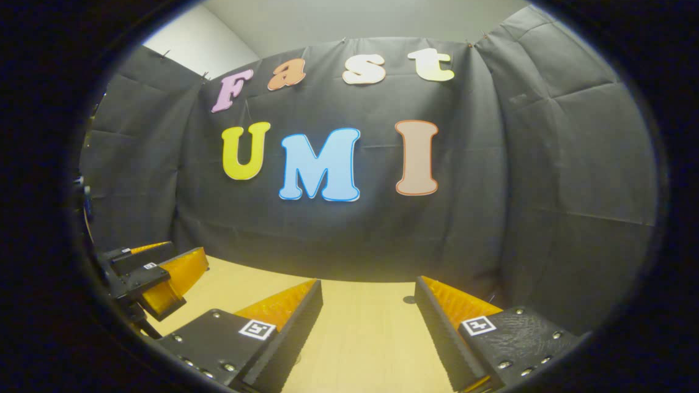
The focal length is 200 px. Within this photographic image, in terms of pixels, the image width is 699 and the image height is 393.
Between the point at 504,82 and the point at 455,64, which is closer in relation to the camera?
the point at 504,82

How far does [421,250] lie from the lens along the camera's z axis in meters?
0.68

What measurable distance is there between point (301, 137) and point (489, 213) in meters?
0.84

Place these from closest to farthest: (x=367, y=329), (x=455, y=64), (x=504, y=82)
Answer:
1. (x=367, y=329)
2. (x=504, y=82)
3. (x=455, y=64)

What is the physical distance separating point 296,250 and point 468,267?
0.71 m

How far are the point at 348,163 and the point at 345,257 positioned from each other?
0.41 metres

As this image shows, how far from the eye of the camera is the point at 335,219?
742 mm

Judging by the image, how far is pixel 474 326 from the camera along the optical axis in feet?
0.19

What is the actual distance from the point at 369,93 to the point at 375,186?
45.9 cm

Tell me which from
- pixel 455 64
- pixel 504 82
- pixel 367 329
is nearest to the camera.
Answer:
pixel 367 329

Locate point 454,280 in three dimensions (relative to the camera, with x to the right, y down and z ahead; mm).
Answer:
(414, 389, 641)

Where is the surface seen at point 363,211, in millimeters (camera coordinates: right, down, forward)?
(51, 61, 711)

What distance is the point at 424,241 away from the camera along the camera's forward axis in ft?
2.21

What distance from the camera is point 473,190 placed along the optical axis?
2.020ft

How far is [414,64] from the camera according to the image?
678 millimetres

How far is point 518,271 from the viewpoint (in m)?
0.48

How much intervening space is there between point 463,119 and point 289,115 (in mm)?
761

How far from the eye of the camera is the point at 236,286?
56.1 centimetres

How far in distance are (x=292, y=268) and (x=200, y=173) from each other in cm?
82.2

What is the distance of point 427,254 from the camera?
2.204 ft

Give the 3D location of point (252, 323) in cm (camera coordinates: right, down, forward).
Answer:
(-5.1, 7.1, 7.0)

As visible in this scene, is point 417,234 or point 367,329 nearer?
point 367,329

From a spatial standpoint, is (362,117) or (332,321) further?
(362,117)
